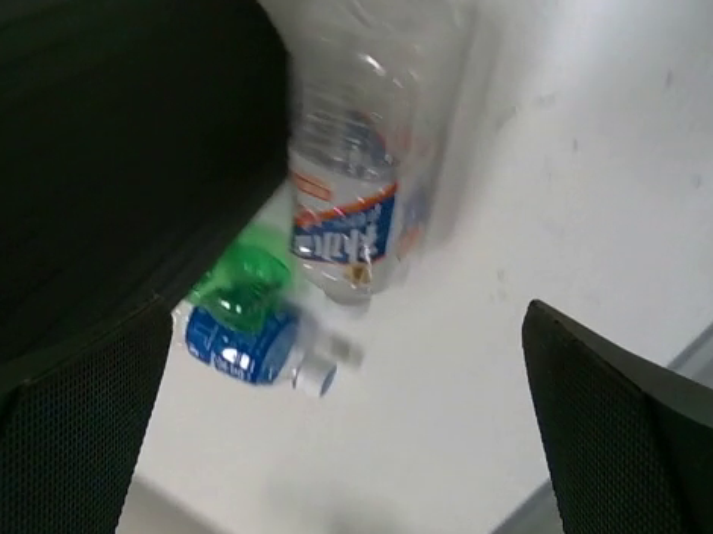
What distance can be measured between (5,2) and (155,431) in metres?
0.693

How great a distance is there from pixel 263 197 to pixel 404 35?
12.6cm

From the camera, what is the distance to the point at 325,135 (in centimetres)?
27.1

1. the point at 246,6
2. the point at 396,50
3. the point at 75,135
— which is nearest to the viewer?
the point at 75,135

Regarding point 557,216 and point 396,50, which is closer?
point 396,50

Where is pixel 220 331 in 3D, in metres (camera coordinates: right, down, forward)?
(-0.102, 0.048, 0.452)

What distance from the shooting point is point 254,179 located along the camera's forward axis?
327 millimetres

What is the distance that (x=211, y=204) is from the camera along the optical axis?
0.954 feet

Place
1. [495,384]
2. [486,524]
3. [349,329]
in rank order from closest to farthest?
1. [495,384]
2. [349,329]
3. [486,524]

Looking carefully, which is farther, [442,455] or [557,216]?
[442,455]

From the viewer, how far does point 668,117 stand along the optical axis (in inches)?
9.84

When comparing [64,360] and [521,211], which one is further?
[521,211]

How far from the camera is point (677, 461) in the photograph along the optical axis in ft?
0.245

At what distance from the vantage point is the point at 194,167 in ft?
0.896

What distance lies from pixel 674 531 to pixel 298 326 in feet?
1.367

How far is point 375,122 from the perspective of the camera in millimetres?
271

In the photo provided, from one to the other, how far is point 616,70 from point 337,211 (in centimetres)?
14.1

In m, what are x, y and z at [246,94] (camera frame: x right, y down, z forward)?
(-0.056, -0.088, 0.303)

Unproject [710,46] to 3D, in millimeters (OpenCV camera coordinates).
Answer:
(139, -87, 225)

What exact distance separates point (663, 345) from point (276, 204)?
10.01 inches

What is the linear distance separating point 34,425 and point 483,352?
340mm

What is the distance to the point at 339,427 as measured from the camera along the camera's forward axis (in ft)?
1.854

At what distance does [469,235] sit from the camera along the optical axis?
345 millimetres
